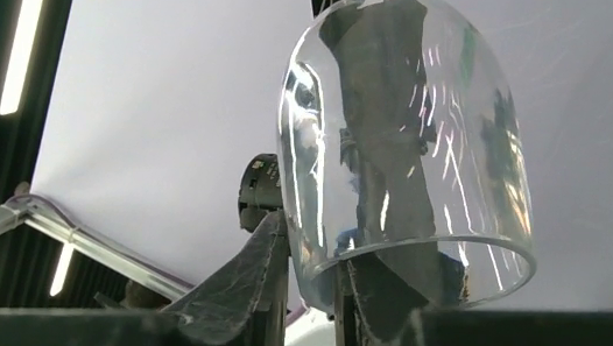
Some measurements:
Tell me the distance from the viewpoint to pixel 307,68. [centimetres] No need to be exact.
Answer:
14
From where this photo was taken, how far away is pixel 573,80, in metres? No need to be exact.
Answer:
0.64
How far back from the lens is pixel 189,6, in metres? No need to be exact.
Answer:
0.73
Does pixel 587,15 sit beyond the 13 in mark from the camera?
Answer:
yes
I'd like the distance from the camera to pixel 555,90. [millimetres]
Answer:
647
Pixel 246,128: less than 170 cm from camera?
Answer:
yes
